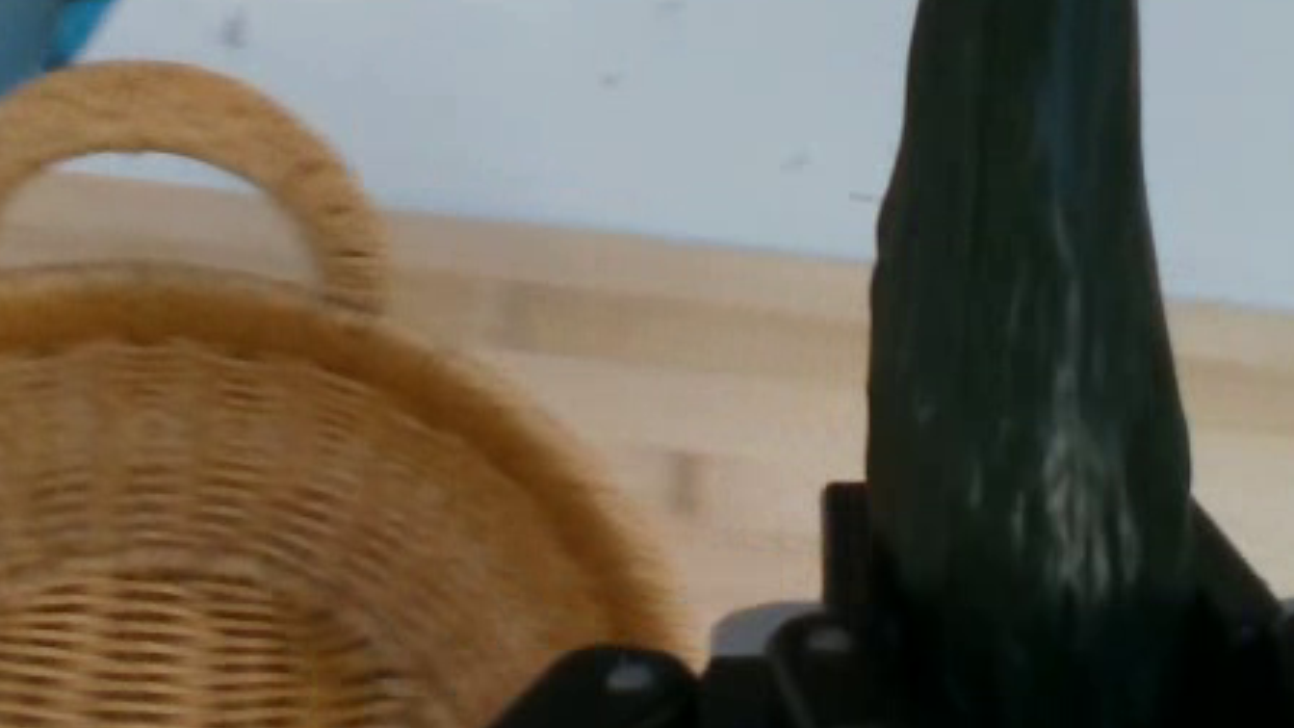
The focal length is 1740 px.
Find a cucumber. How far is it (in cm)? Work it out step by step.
Pixel: (1026, 249)
Edges: (877, 240), (1148, 221)
Span in the image = √((1148 - 877)² + (240 - 221)²) = 272 px
Physical span ≈ 2.4 cm
Distance from the camera = focal length × physical span / span in the image = 1740 × 2.4 / 272 = 15.4 cm
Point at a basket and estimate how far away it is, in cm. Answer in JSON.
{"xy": [137, 544], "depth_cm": 44.6}
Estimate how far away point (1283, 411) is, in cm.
52.4
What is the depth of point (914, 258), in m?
0.157
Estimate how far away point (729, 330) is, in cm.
51.5
